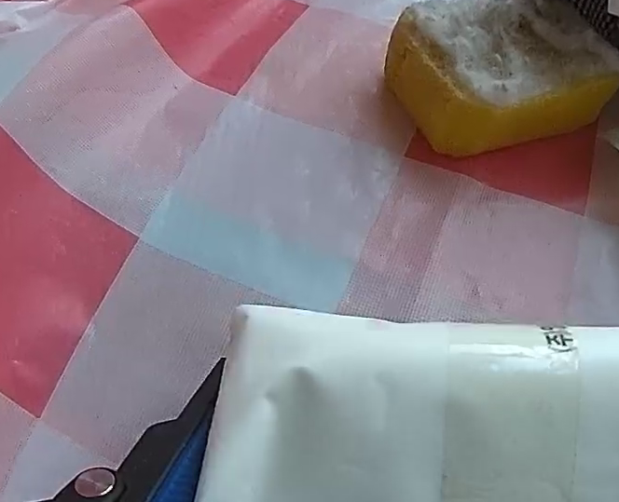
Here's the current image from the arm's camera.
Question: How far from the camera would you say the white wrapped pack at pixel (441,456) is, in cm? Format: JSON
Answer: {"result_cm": 8.4}

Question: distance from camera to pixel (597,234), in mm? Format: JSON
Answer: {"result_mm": 150}

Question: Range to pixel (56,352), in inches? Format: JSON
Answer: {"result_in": 5.2}

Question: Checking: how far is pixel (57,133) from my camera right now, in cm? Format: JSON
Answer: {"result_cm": 14.9}

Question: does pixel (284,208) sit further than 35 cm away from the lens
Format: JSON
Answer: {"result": false}

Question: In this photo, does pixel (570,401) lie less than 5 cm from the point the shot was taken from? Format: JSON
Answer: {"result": false}

